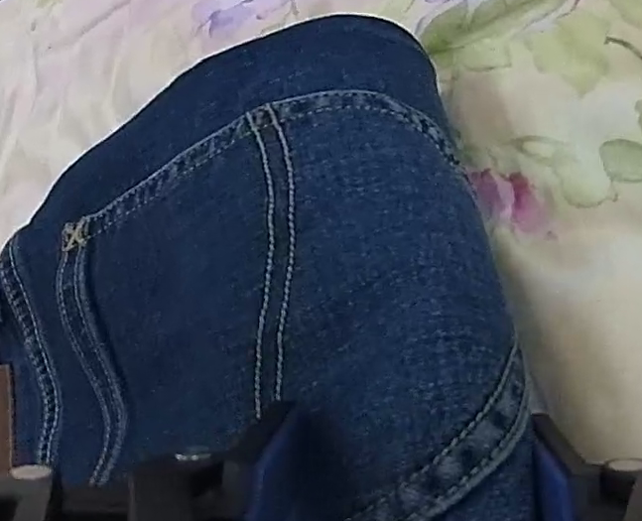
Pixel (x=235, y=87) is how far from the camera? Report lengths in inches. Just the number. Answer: 8.8
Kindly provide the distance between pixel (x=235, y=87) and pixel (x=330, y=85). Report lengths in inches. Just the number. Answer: 1.3
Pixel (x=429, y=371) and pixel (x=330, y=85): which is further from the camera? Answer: pixel (x=330, y=85)
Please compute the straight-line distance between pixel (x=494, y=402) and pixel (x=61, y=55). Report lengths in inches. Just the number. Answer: 18.7
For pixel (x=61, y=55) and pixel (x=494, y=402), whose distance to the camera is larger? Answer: pixel (x=61, y=55)
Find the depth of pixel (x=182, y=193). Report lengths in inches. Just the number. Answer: 8.4
